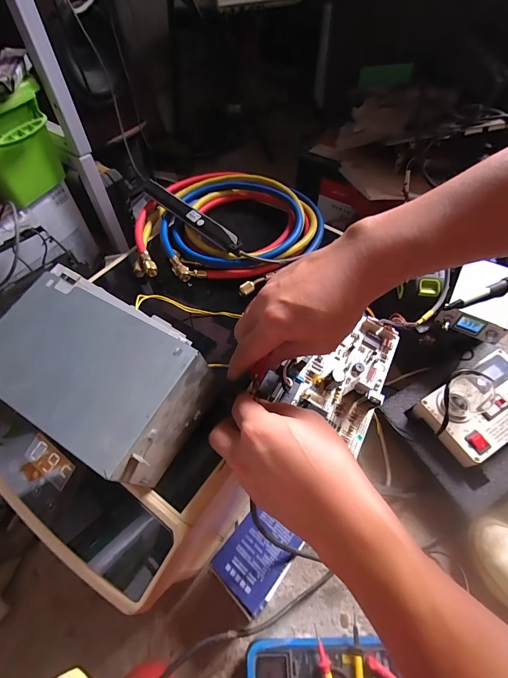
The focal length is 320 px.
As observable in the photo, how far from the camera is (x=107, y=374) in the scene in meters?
0.249

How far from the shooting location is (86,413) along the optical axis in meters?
0.235

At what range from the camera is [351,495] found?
207 mm

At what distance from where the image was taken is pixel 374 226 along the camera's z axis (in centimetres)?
23.9

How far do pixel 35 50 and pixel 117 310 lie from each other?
1.953 ft

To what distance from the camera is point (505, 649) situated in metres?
0.189

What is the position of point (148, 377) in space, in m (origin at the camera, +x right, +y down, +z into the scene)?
(-0.080, 0.029, 0.245)

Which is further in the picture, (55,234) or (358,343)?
(55,234)

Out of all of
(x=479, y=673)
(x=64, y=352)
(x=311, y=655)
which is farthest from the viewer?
(x=311, y=655)

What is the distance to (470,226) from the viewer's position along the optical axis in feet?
0.712

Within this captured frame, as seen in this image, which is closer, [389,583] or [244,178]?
[389,583]

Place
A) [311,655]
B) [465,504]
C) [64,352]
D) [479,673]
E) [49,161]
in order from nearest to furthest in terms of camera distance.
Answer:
1. [479,673]
2. [64,352]
3. [311,655]
4. [465,504]
5. [49,161]

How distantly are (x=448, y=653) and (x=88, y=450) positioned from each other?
0.242 meters

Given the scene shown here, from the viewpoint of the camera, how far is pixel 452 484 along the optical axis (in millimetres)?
507

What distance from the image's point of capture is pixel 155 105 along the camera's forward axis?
4.243 ft

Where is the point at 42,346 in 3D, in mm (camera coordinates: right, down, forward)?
(-174, 6, 266)

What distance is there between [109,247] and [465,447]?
878 millimetres

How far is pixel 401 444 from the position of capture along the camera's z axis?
0.582 metres

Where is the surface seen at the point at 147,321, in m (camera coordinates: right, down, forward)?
(-0.088, -0.014, 0.267)

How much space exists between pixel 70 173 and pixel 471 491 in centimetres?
99.1

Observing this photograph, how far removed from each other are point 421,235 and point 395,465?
473 mm

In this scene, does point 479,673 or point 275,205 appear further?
point 275,205

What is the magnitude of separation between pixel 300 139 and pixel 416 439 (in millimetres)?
1255
